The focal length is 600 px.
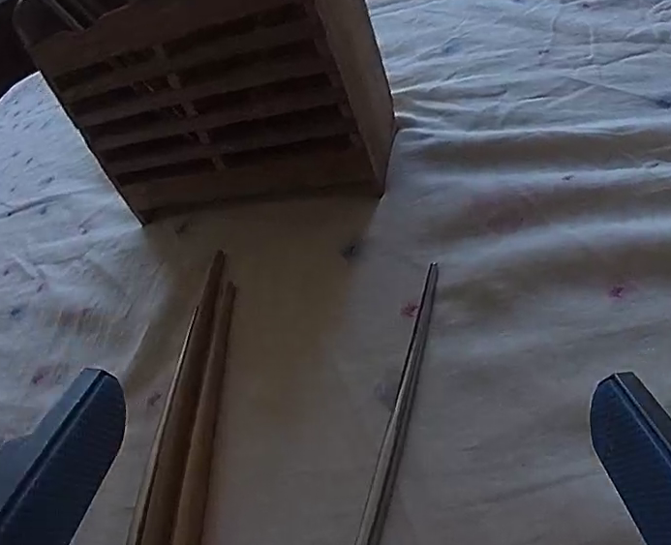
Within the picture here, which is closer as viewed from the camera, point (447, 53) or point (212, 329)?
point (212, 329)

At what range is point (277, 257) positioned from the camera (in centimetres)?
26.1

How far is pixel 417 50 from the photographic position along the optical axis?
0.352 metres

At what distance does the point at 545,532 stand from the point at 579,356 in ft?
0.196

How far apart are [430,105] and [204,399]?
0.190 m

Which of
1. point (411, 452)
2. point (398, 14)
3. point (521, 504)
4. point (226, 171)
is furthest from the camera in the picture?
point (398, 14)

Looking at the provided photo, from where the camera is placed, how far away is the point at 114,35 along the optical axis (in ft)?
0.755

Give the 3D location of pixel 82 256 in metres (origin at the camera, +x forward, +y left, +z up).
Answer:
(0.315, 0.142, 0.007)

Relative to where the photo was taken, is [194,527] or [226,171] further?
[226,171]

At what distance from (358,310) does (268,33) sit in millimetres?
113

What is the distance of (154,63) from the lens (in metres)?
0.238

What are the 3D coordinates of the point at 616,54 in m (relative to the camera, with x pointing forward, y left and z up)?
(0.283, -0.153, 0.116)

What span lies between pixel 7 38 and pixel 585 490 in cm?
172.6

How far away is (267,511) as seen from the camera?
17.9 centimetres

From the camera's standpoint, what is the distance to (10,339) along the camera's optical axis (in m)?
0.283

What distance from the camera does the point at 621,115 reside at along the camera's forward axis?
9.83 inches

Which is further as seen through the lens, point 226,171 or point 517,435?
point 226,171

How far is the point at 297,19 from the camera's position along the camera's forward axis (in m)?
0.212

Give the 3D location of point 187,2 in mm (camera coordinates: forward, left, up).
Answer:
(213, 59, 105)

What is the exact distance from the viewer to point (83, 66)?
24.6 cm

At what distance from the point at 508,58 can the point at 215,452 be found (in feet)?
0.842

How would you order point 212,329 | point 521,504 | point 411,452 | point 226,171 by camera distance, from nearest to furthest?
point 521,504
point 411,452
point 212,329
point 226,171

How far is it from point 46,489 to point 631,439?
0.097 m
